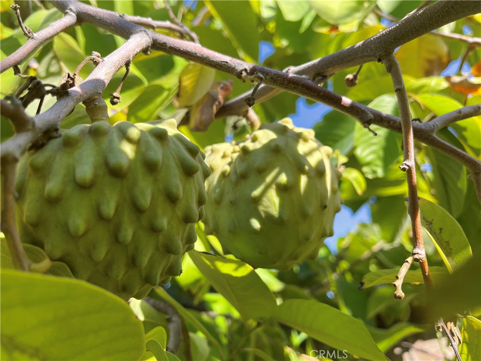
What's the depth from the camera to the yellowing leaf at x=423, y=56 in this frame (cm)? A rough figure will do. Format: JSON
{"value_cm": 68}
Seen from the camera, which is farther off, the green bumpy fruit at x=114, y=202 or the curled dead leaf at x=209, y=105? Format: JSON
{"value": "curled dead leaf"}
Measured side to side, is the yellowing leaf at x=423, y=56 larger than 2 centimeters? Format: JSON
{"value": true}
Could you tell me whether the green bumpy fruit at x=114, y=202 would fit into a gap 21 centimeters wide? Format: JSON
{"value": true}
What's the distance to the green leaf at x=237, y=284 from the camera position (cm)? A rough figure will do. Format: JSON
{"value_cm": 50}
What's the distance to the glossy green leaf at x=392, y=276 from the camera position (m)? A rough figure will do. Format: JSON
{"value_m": 0.47}
